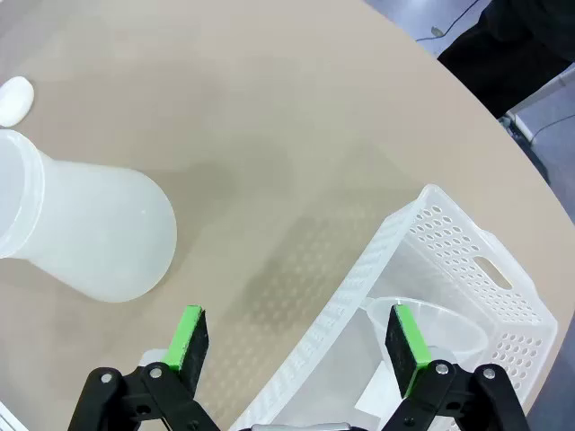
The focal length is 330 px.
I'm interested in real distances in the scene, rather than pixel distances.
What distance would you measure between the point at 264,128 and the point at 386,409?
28.2 cm

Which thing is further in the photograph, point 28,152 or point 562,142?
point 562,142

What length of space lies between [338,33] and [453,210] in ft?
0.72

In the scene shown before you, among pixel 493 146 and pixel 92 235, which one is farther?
pixel 493 146

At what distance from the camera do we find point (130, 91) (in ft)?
0.85

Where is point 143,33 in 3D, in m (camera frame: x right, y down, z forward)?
(-0.147, -0.187, 0.267)

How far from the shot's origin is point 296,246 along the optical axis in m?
0.27

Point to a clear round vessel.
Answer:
(422, 326)

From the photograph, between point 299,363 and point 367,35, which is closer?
point 299,363

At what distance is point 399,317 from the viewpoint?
0.394ft

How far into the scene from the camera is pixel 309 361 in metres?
0.19

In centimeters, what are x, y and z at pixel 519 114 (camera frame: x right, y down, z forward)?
(128.0, -58.3, 141.8)

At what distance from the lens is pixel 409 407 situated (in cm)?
7.3

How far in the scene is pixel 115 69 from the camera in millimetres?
258

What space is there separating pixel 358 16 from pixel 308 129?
166 mm

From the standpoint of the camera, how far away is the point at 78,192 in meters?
0.12

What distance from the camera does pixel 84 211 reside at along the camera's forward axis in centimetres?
12.1

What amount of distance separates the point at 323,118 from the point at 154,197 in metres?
0.16
